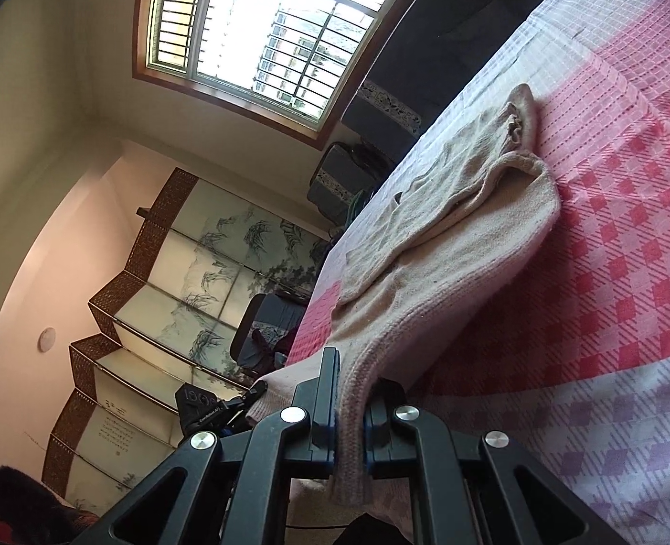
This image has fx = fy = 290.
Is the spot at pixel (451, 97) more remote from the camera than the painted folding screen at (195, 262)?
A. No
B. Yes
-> A
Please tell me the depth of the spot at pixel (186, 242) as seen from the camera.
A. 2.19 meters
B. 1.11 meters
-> A
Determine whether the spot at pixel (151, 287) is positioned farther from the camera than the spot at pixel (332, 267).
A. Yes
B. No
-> A
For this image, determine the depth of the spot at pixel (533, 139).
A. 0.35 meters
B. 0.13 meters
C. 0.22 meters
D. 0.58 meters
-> C
